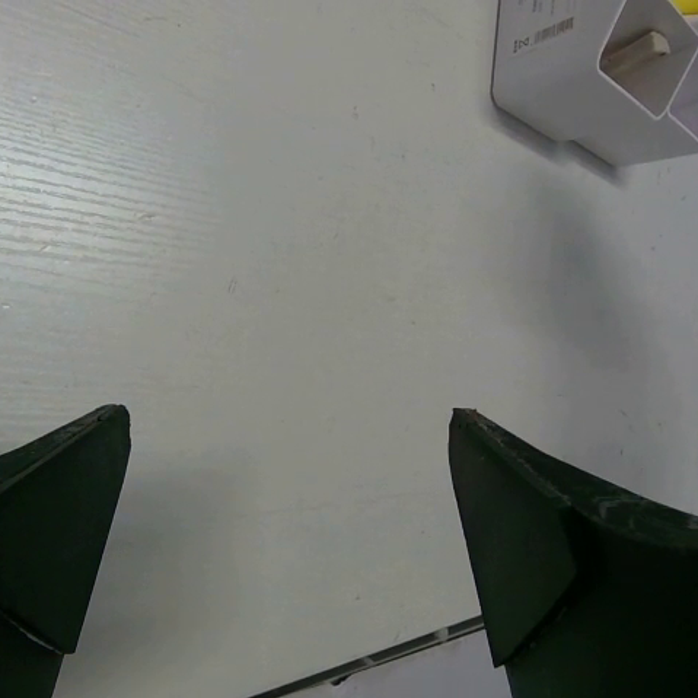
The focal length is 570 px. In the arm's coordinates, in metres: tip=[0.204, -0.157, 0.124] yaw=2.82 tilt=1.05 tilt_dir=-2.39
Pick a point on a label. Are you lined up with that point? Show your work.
Label: at (529, 35)
Spot straight below the gripper: (120, 391)
Offset right in the picture ≈ 0.247 m
Offset up in the picture ≈ 0.215 m
Picture right, in the arm's axes = (cos(yaw), sin(yaw)) = (cos(2.82), sin(2.82)) = (-0.949, 0.316)
Picture up, in the arm's axes = (-sin(yaw), cos(yaw)) = (-0.316, -0.949)
Move = offset right · picture right + offset up · picture up = 0.247 · (-0.949, 0.316) + 0.215 · (-0.316, -0.949) = (-0.302, -0.126) m
Target = tip + move = (0.204, -0.157) + (-0.302, -0.126) = (-0.098, -0.283) m
Distance to move = √((-0.302)² + (-0.126)²) = 0.327 m
Lined up (within 0.02 m)? 0.327 ≥ 0.02, so no
